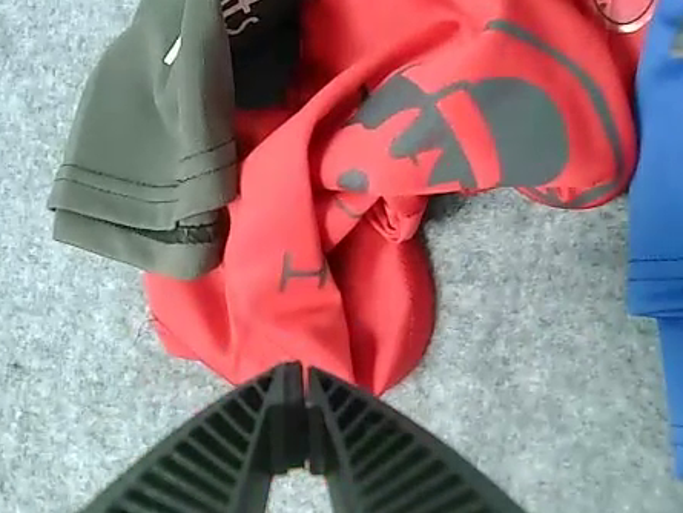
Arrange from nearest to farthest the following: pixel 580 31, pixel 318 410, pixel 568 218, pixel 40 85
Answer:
pixel 318 410 < pixel 580 31 < pixel 568 218 < pixel 40 85

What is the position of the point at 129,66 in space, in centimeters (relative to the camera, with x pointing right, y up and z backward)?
(-8.3, 7.5, -27.5)

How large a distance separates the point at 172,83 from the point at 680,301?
18.8 centimetres

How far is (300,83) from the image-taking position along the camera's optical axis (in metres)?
0.28

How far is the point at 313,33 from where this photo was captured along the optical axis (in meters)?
0.26

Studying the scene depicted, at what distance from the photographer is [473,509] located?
0.295 feet

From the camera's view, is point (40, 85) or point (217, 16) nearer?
point (217, 16)

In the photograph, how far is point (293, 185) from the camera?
0.702 feet

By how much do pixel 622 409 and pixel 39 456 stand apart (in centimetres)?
25.1

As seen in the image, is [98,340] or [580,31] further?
[98,340]

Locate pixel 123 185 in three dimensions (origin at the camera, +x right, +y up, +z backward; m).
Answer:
(-0.084, 0.028, -0.268)

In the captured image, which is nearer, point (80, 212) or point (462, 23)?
point (462, 23)

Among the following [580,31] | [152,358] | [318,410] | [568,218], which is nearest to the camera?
[318,410]

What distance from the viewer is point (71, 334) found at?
0.32m

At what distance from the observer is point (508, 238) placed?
0.25 meters

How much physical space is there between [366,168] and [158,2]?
131mm

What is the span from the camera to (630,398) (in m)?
0.22

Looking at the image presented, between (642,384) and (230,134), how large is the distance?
156mm

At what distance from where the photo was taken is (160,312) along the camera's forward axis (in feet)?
0.90

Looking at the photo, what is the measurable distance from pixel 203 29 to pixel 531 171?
109 millimetres

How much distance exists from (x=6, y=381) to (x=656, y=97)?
30.1cm

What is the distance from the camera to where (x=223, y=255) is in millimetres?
247

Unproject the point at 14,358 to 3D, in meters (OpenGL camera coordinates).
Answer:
(-0.155, -0.048, -0.331)
